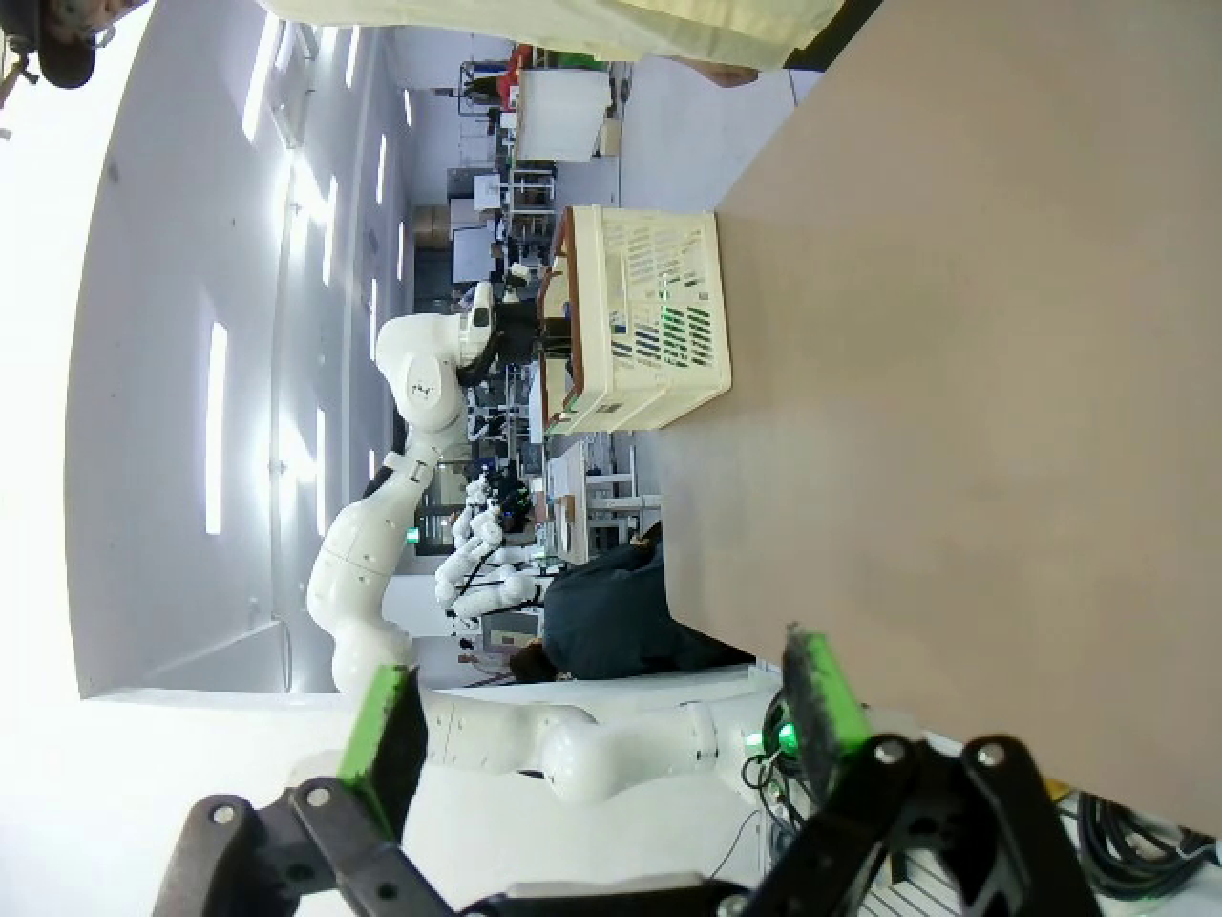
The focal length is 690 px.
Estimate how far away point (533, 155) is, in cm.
492.7
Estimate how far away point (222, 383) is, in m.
2.99
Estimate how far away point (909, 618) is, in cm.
51.7
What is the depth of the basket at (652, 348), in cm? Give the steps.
Real span: about 20.1 cm
Opposite edges: (572, 319), (725, 326)
Span in pixels = sqrt((725 - 572)^2 + (326 - 319)^2) = 153 px
Depth = focal length * real span / span in pixels = 690 * 20.1 / 153 = 90.6 cm
